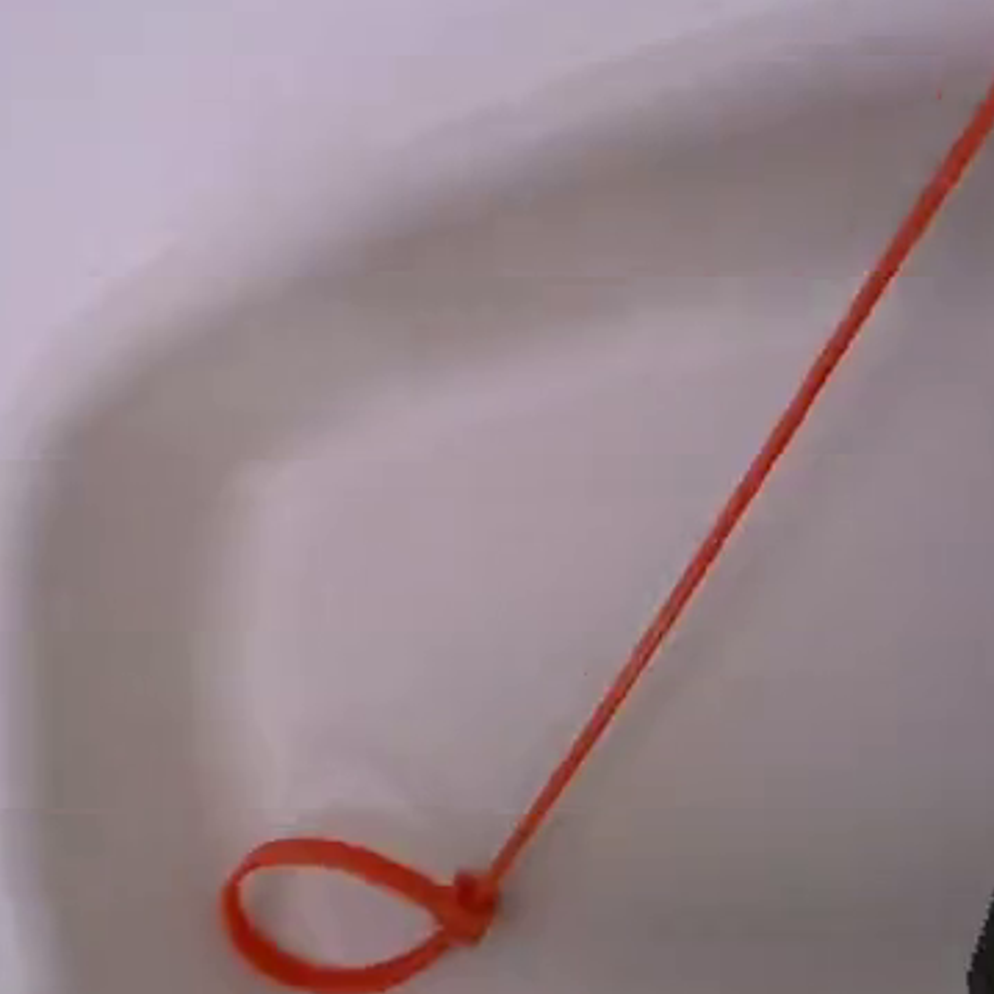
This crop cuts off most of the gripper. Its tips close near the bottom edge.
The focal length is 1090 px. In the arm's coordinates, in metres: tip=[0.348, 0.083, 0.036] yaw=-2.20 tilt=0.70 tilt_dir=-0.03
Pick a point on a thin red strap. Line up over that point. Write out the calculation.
Thin red strap: at (463, 904)
Going straight down, the gripper lands at: (676, 840)
Gap right in the picture ≈ -0.035 m
Gap up in the picture ≈ -0.012 m
Picture right, in the arm's axes = (cos(yaw), sin(yaw)) = (cos(-2.20), sin(-2.20)) = (-0.589, -0.808)
Picture up, in the arm's axes = (-sin(yaw), cos(yaw)) = (0.808, -0.589)
Move = gap right × picture right + gap up × picture up = -0.035 × (-0.589, -0.808) + (-0.012) × (0.808, -0.589) = (0.011, 0.035) m
Goal = tip + move = (0.348, 0.083) + (0.011, 0.035) = (0.359, 0.118) m
Distance to move = √(0.011² + 0.035²) = 0.037 m
Lined up before moving (within 0.02 m)? 0.037 ≥ 0.02, so no
